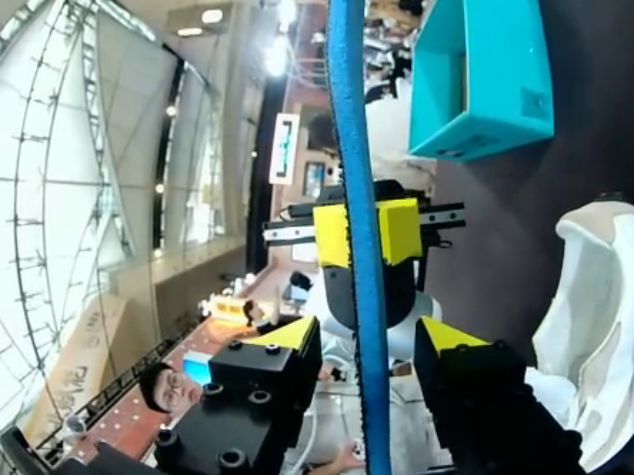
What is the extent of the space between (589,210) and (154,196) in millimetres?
6382

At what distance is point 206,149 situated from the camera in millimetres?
6474

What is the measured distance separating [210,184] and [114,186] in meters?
2.614

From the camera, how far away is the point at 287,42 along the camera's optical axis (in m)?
5.399

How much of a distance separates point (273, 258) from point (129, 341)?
13.555 feet

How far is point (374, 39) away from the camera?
3511 millimetres

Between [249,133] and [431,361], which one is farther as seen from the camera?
[249,133]

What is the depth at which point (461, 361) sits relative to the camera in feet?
0.248

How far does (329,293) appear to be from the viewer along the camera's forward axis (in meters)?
0.225

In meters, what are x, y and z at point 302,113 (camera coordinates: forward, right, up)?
(6.465, -0.408, 2.806)

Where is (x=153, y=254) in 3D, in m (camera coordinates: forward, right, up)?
(5.436, -3.316, -0.409)

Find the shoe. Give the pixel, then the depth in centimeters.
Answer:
(604, 313), 14.6 centimeters

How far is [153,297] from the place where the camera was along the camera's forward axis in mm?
5272

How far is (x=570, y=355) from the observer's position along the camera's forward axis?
0.169 metres

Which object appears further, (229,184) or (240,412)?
(229,184)

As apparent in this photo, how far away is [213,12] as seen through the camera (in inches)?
193.90

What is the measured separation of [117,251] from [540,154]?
227.15 inches

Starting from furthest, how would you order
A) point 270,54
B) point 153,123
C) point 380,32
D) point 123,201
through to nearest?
point 270,54
point 153,123
point 123,201
point 380,32
